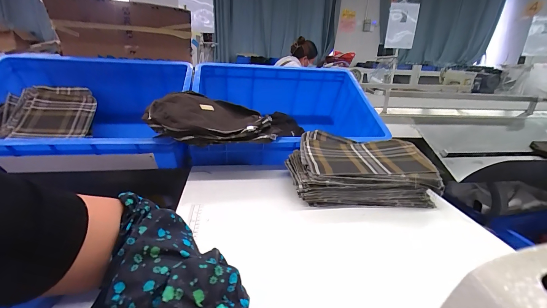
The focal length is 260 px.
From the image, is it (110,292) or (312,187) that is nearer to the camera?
(110,292)

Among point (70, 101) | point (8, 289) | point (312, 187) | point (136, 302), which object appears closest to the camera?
point (136, 302)

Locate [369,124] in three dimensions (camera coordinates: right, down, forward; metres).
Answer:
(0.290, -0.087, 0.766)

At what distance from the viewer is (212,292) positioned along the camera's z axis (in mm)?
214

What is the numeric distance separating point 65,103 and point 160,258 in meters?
0.68

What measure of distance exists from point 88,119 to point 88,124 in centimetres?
1.9

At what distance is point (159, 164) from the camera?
24.23 inches

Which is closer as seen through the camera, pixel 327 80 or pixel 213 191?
pixel 213 191

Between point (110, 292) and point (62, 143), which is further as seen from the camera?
point (62, 143)

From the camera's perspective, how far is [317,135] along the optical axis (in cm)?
62.0

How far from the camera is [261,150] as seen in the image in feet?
2.07

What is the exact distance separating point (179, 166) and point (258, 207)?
10.25 inches

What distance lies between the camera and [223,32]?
2.35m

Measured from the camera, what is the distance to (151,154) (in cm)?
57.1

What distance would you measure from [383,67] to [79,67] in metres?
2.07

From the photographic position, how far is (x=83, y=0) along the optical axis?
0.72 m

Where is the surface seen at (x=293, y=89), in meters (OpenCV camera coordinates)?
(0.074, -0.230, 0.909)

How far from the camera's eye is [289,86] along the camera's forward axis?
89.7 cm

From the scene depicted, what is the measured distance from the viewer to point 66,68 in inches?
29.36

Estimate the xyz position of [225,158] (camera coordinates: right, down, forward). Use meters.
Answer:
(-0.116, 0.010, 0.624)

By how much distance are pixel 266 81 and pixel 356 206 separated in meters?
0.54

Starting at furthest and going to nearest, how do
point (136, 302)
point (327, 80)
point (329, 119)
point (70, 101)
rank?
point (329, 119) → point (327, 80) → point (70, 101) → point (136, 302)

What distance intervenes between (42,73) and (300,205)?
32.00 inches
